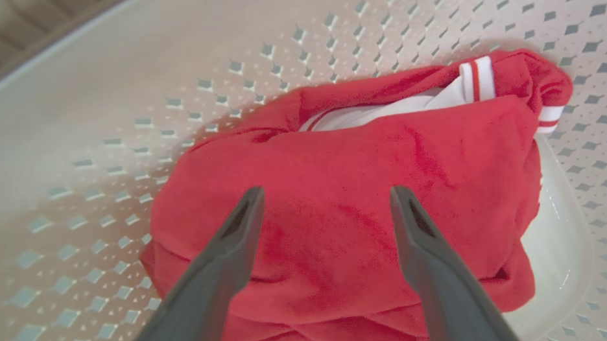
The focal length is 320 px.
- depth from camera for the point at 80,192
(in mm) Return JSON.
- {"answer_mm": 134}
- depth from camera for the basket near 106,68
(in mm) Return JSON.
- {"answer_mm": 101}
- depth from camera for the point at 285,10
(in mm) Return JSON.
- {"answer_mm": 119}
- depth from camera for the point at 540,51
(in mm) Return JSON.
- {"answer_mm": 164}
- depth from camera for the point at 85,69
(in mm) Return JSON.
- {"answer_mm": 97}
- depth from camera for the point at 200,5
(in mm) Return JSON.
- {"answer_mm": 99}
